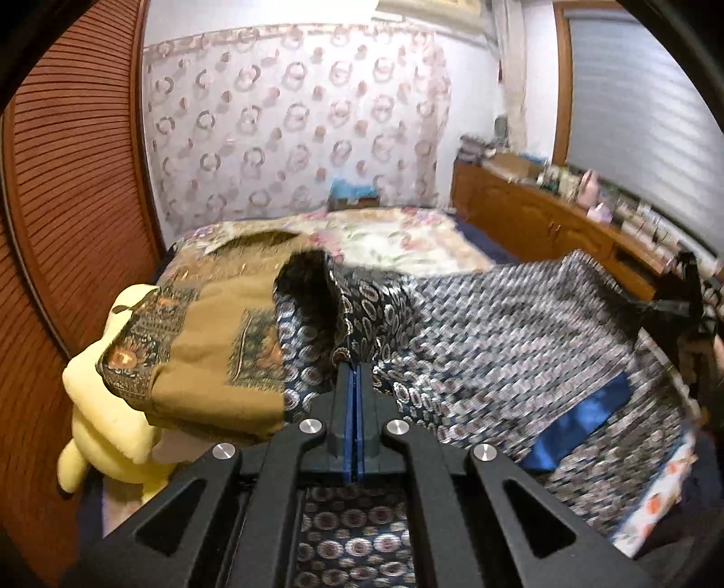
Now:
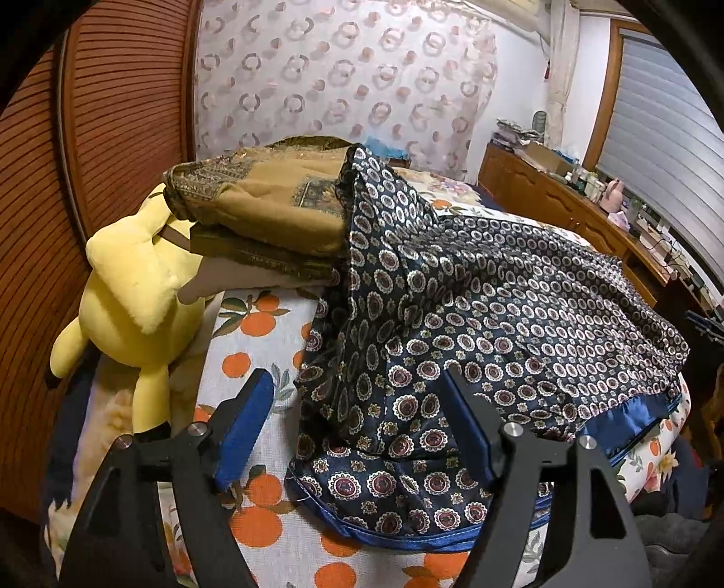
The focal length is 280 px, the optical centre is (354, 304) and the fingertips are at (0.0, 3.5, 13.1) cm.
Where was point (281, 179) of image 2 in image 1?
[218, 329]
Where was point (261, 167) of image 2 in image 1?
[197, 309]
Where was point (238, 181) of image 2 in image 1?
[172, 345]
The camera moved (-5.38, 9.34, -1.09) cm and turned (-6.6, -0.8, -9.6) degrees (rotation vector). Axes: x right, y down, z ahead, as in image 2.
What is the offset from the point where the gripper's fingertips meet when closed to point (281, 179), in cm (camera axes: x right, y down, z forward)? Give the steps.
Same point in image 1: (218, 329)
Lens distortion: too large to triangulate
Depth: about 23.7 cm
Right of the camera: about -6.8 cm
Down from the camera: about -11.7 cm
From the fingertips = (right, down, depth) - fingertips = (-6.8, -11.7, 23.7) - (0.0, 3.5, 13.1) = (-6.8, -15.2, 10.6) cm
If I closed now, would that point be between the fingertips? no
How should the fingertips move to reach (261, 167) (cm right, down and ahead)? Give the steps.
Same point in image 1: (197, 309)
Lens distortion: too large to triangulate
Depth: about 25.1 cm
Right of the camera: about -9.5 cm
Down from the camera: about -14.1 cm
From the fingertips = (right, down, depth) - fingertips = (-9.5, -14.1, 25.1) - (0.0, 3.5, 13.1) = (-9.5, -17.6, 12.0) cm
If I closed now, would that point be between the fingertips? no
